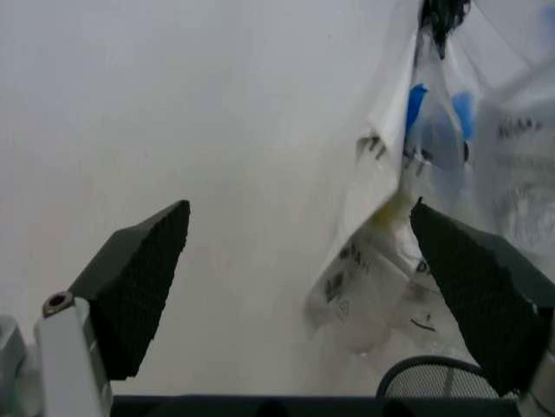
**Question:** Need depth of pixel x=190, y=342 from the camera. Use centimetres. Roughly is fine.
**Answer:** Its depth is about 50 centimetres.

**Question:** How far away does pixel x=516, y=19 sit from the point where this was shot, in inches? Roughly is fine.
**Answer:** Roughly 18 inches.

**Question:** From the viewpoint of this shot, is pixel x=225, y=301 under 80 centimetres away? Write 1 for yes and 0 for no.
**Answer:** 1

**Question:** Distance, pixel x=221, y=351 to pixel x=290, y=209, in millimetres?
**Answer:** I'd say 233 millimetres.

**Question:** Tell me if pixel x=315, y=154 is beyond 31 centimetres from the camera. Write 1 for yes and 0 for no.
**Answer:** 1

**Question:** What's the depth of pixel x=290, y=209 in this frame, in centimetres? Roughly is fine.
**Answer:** About 48 centimetres from the camera.

